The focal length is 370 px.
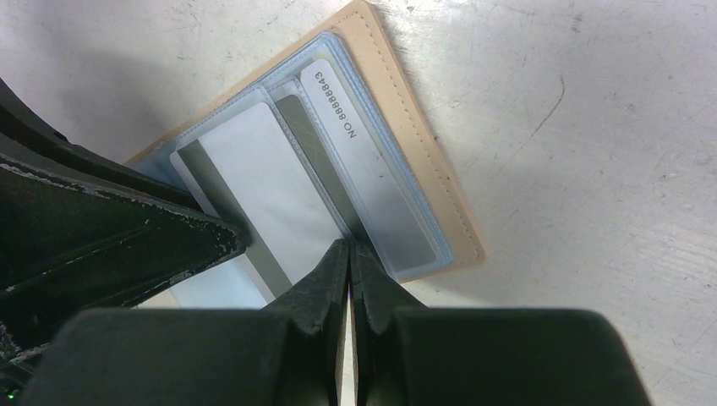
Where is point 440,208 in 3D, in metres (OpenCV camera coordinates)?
(0.032, 0.002, 0.139)

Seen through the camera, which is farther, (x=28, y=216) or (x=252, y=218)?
(x=252, y=218)

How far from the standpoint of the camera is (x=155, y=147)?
17.6 centimetres

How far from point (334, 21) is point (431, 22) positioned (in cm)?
3.4

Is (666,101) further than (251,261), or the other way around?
(251,261)

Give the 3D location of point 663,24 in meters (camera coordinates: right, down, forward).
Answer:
(0.085, -0.049, 0.100)

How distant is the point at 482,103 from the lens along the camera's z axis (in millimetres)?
123

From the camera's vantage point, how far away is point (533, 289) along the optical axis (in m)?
0.143

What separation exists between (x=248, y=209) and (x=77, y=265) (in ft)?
0.208

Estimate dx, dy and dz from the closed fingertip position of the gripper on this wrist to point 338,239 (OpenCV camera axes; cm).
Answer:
(-0.4, -0.4, -0.5)

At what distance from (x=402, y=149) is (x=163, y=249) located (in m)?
0.099

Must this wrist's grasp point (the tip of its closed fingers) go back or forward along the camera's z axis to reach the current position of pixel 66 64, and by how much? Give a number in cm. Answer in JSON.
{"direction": "forward", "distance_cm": 2.5}

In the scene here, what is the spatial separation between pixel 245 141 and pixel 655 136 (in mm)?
141

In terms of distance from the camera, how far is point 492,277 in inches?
5.77

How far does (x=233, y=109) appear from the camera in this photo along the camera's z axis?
145 mm

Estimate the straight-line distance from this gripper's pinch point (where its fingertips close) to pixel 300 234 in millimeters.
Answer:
22

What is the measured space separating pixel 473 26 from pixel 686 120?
0.068 metres

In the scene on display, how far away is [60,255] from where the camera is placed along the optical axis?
0.409ft

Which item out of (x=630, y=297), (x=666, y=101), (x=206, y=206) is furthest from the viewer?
(x=206, y=206)

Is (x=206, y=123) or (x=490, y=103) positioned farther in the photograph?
(x=206, y=123)

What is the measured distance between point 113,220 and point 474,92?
0.439 feet

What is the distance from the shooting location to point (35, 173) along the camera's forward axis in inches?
4.49

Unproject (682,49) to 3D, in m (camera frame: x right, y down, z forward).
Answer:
(0.091, -0.043, 0.101)

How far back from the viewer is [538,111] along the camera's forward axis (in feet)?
0.388

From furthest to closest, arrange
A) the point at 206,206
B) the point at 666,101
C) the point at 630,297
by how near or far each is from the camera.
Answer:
the point at 206,206 > the point at 630,297 > the point at 666,101

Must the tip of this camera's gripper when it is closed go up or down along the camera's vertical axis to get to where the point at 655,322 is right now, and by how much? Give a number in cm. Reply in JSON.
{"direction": "down", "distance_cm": 2.6}

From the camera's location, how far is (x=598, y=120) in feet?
0.374
